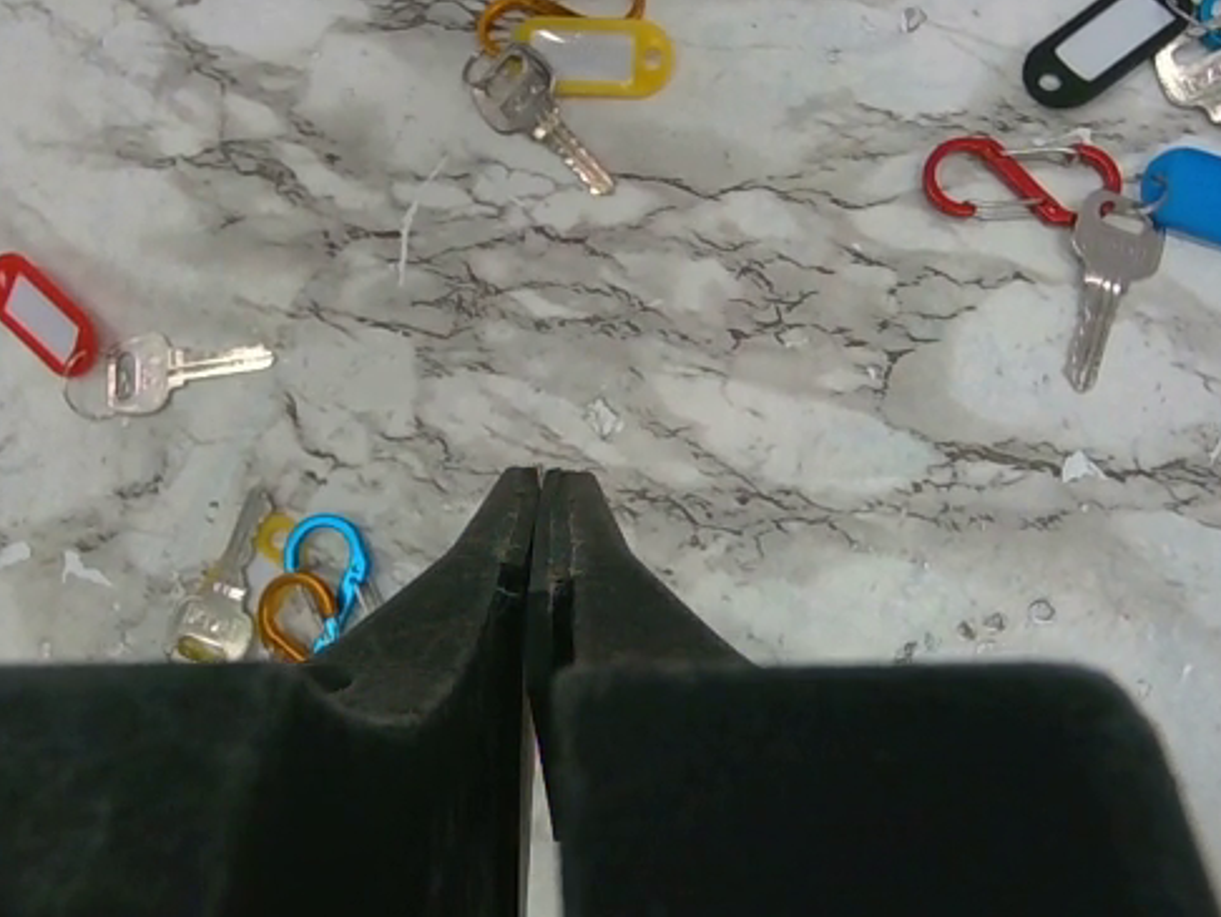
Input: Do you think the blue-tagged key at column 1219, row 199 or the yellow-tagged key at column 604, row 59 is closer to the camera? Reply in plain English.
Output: the blue-tagged key
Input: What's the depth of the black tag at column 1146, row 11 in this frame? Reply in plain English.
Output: Maybe 269 mm.
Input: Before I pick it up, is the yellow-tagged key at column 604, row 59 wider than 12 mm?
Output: yes
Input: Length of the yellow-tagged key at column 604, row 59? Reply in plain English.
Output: 38 mm end to end.
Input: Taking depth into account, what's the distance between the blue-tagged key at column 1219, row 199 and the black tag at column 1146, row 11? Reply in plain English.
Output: roughly 58 mm
